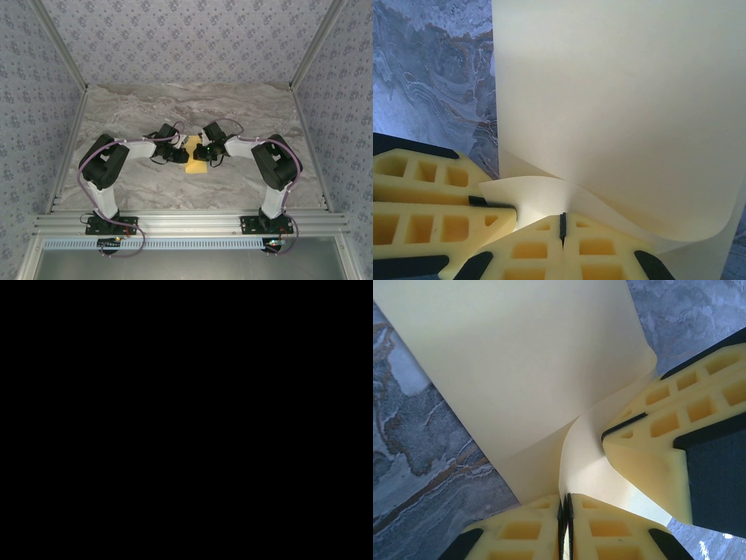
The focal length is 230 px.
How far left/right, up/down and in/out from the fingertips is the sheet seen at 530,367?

In the tool frame, the sheet seen at 530,367 is offset from the fingertips by 1.3 cm to the left, 5.3 cm up and 1.5 cm forward.

